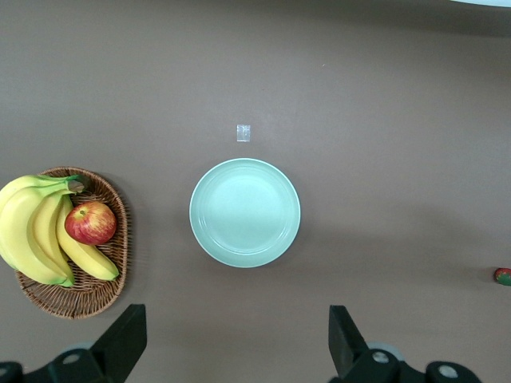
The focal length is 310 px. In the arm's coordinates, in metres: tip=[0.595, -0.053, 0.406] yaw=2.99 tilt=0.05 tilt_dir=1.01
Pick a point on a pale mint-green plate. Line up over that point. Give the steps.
Pale mint-green plate: at (245, 203)
Going straight down, the gripper lands at: (256, 200)
Gap right in the image ≈ -0.021 m
Gap up in the image ≈ -0.004 m
Image right, in the arm's axes = (cos(yaw), sin(yaw)) = (cos(2.99), sin(2.99)) = (-0.989, 0.151)
Image up, in the arm's axes = (-sin(yaw), cos(yaw)) = (-0.151, -0.989)
Move = gap right × image right + gap up × image up = -0.021 × (-0.989, 0.151) + (-0.004) × (-0.151, -0.989) = (0.021, 0.001) m
Goal = tip + move = (0.595, -0.053) + (0.021, 0.001) = (0.616, -0.052) m
Distance to move = √(0.021² + 0.001²) = 0.021 m
Lined up already (within 0.02 m)? 0.021 ≥ 0.02, so no
